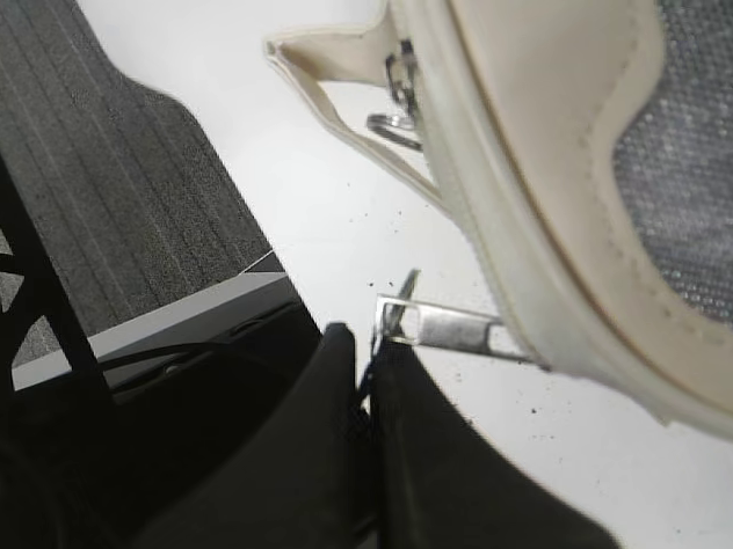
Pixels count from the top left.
**Question:** Compute the depth of pixel column 168, row 192 in camera coordinates. Measure in millimeters. Reply in plain English.
**Answer:** Pixel column 168, row 192 sits 1514 mm from the camera.

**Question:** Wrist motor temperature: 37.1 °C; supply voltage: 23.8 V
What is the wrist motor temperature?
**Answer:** 37.1 °C

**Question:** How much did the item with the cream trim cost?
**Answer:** The photo can't show its price.

**Question:** Looking at this photo, what's the depth of the grey floor at column 124, row 194? Measure in millimeters. Reply in plain English.
**Answer:** From where the picture was taken, the grey floor at column 124, row 194 is about 1567 mm away.

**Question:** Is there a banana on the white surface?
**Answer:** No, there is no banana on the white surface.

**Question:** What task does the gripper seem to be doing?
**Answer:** It seems to be pulling the metal zipper tab on a cream and grey bag.

**Question:** From where this photo was taken, how far away is pixel column 411, row 509? Measure in millimeters. Reply in plain English.
**Answer:** Pixel column 411, row 509 is at a depth of 62 mm.

